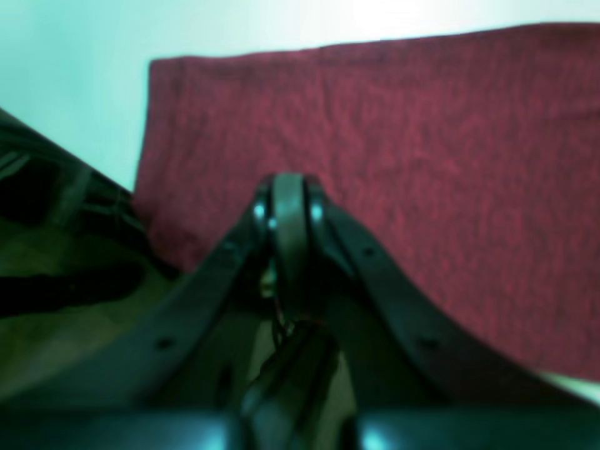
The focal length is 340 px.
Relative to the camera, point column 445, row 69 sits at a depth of 12.2 cm.
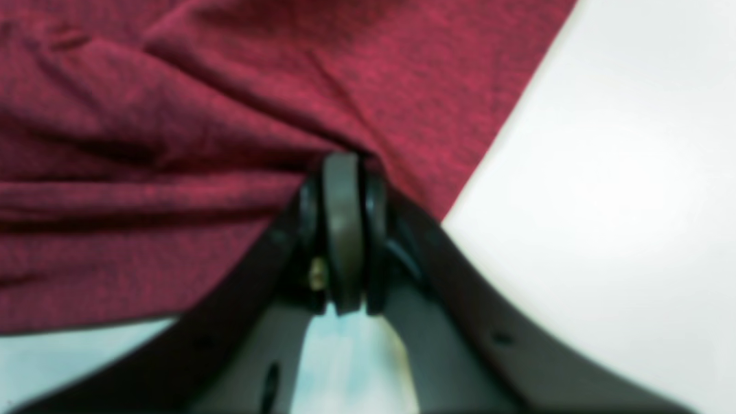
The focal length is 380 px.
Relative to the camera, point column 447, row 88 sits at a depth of 12.6 cm.
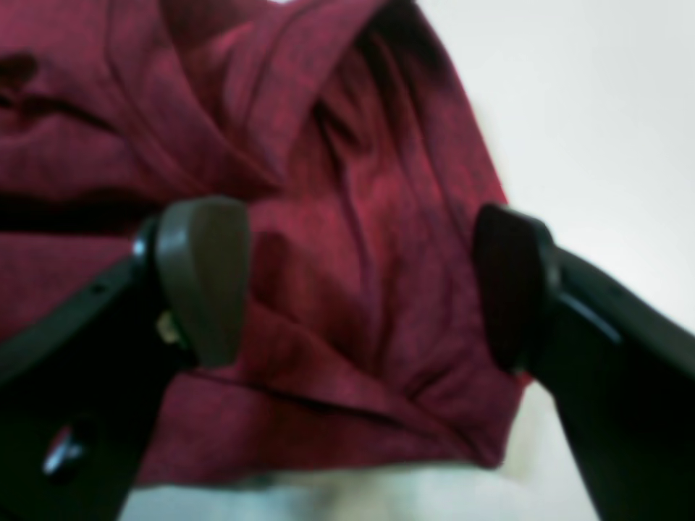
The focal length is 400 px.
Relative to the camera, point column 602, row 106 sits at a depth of 12.3 cm.
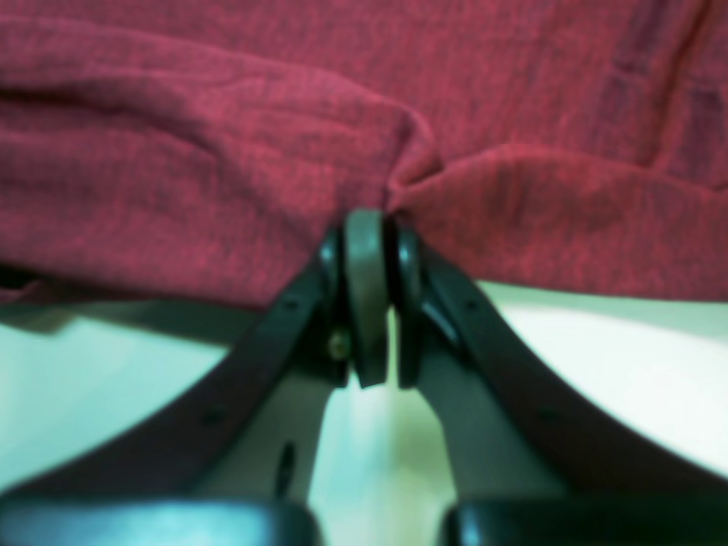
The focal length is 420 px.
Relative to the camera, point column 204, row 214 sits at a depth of 13.9 cm.
